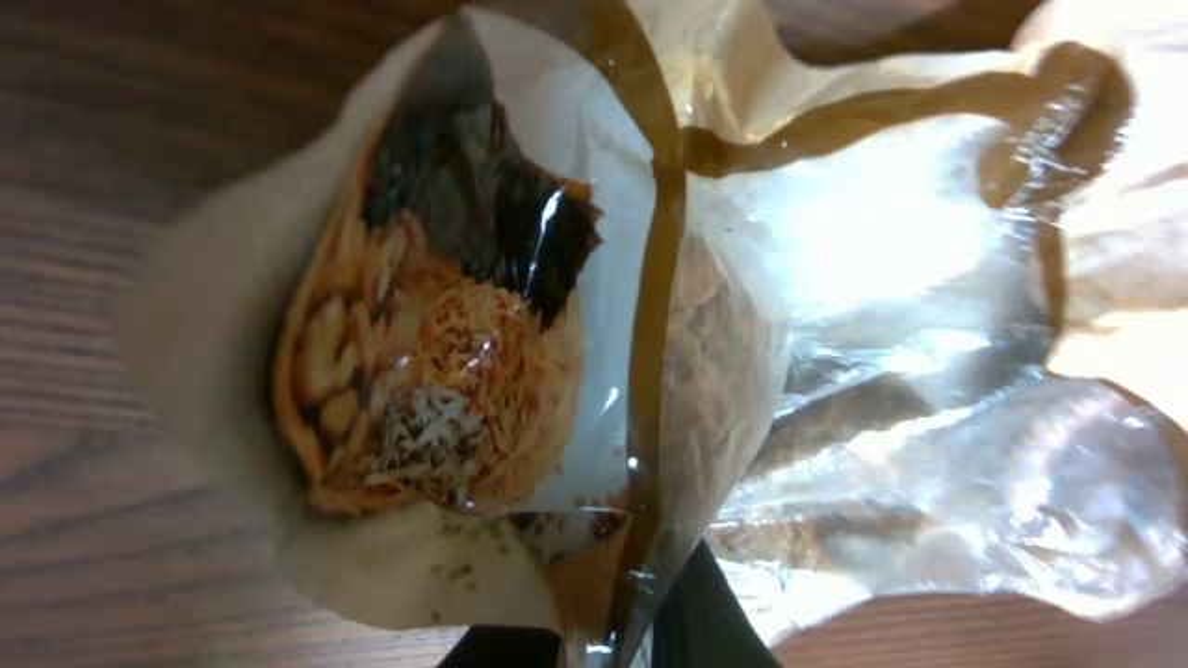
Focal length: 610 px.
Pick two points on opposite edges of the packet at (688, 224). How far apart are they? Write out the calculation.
Actual size ≈ 13.6 cm
Opposite edges: (271, 529), (919, 57)
Apparent size = √((919 − 271)² + (529 − 57)²) = 802 px
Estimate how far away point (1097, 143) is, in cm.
9.6
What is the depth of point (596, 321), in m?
0.089
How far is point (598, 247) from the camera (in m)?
0.087
